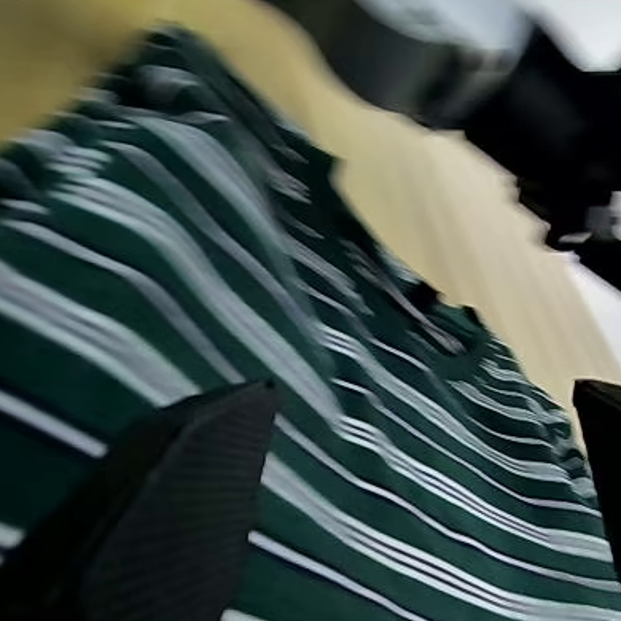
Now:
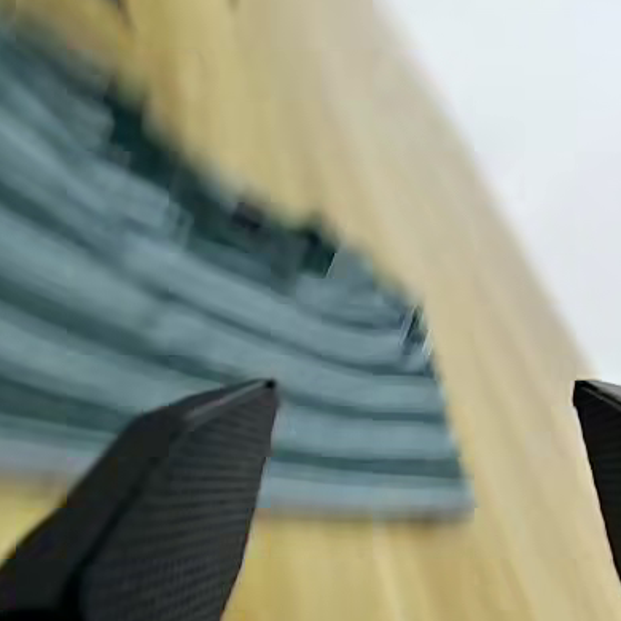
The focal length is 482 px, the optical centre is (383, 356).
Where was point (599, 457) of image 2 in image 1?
on the gripper
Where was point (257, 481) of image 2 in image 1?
on the gripper
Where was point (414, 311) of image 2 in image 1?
[556, 411]
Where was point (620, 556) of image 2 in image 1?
on the gripper
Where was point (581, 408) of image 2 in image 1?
on the gripper
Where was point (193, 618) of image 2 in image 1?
on the gripper
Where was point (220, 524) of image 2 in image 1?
on the gripper
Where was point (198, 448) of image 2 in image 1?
on the gripper
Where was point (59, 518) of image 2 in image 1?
on the gripper
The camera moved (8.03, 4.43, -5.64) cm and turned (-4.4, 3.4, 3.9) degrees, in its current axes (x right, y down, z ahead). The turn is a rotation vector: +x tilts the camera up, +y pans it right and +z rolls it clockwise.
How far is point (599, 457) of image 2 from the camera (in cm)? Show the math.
In image 1: it moves with the camera, so can't triangulate
Depth ≈ 9.0 cm
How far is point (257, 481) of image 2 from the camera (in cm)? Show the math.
In image 1: it moves with the camera, so can't triangulate
Depth ≈ 9.5 cm
